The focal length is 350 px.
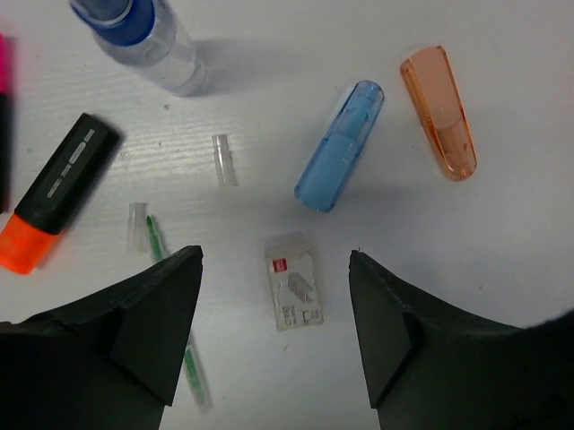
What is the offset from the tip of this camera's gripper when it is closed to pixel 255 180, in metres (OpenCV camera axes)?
(-0.014, -0.041, 0.076)

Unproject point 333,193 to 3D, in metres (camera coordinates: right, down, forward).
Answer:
(0.028, -0.016, 0.218)

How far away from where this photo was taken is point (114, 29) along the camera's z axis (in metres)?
0.112

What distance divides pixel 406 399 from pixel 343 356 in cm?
18.7

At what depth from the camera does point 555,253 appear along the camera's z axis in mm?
250

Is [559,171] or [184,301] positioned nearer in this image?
[184,301]

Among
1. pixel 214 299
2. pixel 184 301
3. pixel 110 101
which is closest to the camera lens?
pixel 184 301

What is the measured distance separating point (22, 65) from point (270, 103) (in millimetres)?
145

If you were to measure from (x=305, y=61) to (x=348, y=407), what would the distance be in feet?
0.799

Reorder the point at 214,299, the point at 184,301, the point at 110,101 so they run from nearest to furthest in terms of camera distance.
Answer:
the point at 184,301 < the point at 110,101 < the point at 214,299

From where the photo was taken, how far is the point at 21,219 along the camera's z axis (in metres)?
0.204

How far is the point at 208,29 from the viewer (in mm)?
207

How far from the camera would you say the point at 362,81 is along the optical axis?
0.213 m

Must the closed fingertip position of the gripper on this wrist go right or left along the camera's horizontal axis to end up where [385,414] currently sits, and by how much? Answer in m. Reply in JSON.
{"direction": "right", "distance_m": 0.032}

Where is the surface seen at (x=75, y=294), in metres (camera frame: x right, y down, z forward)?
(-0.139, 0.050, 0.229)

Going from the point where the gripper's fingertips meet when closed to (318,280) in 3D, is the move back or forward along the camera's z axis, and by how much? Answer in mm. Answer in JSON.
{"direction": "forward", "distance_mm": 91}

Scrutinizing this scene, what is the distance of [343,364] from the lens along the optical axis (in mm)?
253

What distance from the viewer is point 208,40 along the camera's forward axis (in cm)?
20.8

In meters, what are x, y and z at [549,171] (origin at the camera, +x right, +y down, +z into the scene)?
(0.180, -0.032, 0.238)

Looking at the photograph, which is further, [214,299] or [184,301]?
[214,299]

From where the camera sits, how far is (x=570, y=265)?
0.828ft

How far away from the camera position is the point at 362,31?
21.4 cm

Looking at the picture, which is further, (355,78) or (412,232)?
(412,232)

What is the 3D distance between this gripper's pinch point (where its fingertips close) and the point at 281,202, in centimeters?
8.4

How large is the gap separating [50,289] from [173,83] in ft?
0.518

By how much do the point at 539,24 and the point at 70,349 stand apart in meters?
0.293

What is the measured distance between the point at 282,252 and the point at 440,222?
111 mm
